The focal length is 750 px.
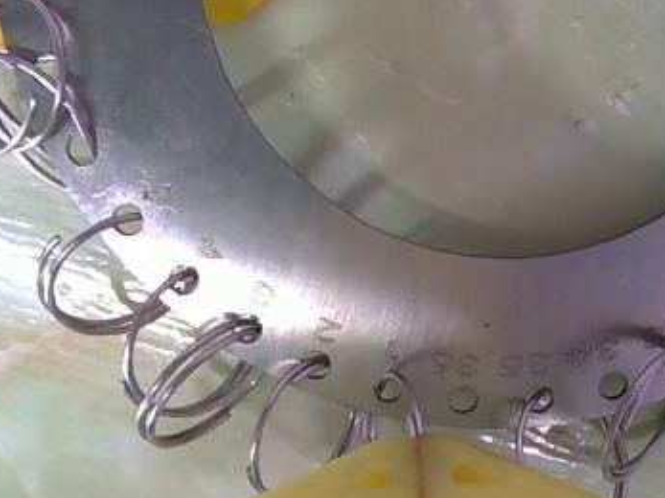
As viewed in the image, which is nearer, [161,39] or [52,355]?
[161,39]

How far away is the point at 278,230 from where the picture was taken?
10.9 centimetres

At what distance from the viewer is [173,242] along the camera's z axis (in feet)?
0.364

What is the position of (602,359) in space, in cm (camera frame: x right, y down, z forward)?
(4.0, 1.6, 11.0)

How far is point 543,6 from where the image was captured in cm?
10.5

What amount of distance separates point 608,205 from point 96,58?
7.7cm

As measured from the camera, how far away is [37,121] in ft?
0.353

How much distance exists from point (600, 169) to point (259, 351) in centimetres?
5.8

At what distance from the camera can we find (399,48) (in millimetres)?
109

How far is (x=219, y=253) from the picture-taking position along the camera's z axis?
0.111m

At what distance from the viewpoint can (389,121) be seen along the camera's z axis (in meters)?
0.112

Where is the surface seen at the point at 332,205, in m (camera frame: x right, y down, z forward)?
(0.000, -0.006, 0.108)

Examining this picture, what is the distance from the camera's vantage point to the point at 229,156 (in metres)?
0.107

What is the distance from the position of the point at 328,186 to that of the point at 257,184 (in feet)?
0.041

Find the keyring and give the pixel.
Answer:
(104, 85)

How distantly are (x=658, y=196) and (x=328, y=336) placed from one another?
0.178 feet
